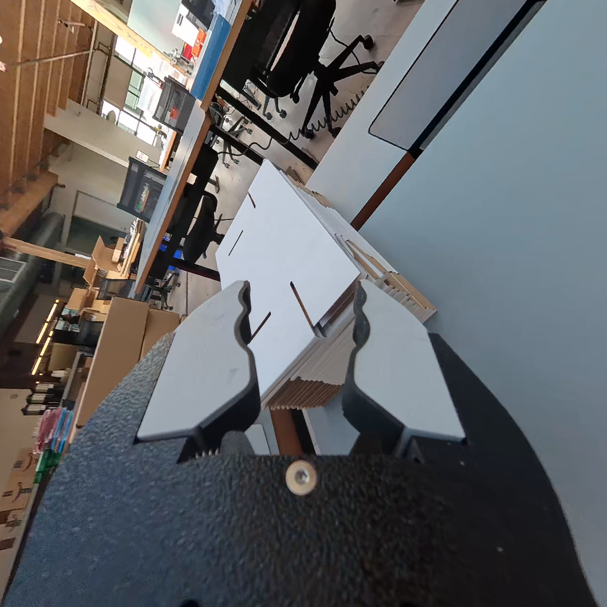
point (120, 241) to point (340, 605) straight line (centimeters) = 538
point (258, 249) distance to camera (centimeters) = 27
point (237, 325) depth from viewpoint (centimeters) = 9
